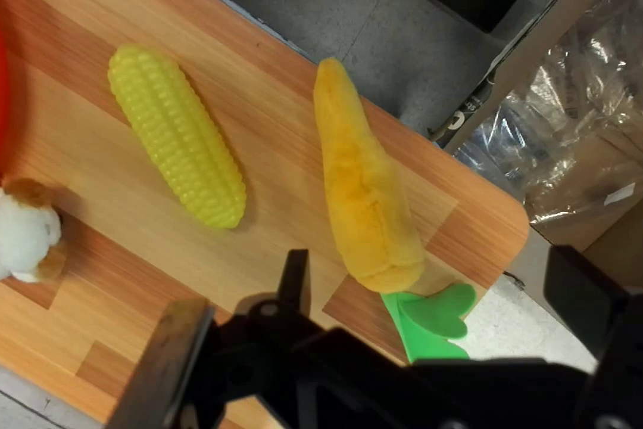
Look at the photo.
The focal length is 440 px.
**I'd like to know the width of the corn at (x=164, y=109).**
3.2 cm

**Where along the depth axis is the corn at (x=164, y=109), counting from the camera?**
18.9 cm

